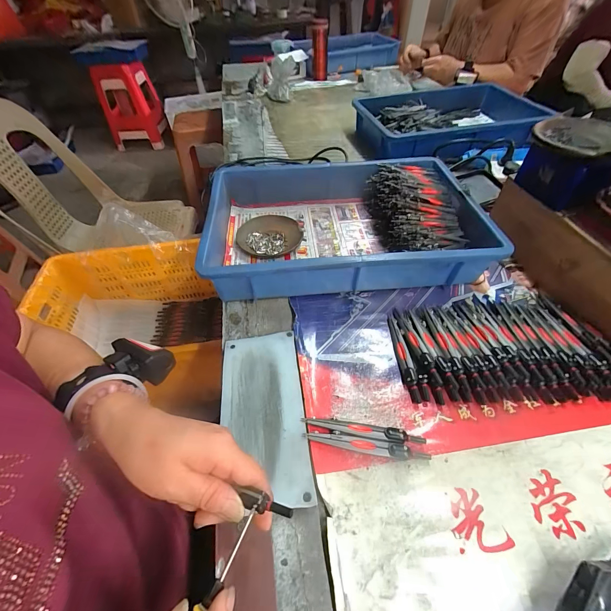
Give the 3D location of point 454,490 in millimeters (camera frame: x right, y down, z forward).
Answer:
(148, 183, 288)

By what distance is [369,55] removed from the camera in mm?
1245

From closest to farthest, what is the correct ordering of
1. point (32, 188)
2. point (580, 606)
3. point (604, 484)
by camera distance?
1. point (580, 606)
2. point (604, 484)
3. point (32, 188)

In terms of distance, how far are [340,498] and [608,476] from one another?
0.272m

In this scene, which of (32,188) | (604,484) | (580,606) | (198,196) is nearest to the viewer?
(580,606)

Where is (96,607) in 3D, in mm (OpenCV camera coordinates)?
(-158, 228, 220)

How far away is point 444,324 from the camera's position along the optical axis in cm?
40.1

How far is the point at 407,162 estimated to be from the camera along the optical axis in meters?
0.571

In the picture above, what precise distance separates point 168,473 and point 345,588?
179 mm

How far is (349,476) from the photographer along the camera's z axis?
0.295 meters

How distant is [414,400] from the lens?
0.344 metres

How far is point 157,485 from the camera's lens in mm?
205

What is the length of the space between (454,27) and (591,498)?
1385 mm

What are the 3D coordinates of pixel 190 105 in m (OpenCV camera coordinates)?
(-0.924, -1.614, 2.351)

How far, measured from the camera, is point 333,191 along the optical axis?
0.585 metres

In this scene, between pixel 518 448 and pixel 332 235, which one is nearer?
pixel 518 448

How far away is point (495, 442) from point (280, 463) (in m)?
0.234

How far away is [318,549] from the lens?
0.260 metres

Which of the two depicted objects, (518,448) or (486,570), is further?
(518,448)

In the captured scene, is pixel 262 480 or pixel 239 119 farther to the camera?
pixel 239 119

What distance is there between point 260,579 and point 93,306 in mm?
850

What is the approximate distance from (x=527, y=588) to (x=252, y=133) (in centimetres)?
103.6

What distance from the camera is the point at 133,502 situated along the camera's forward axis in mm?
266
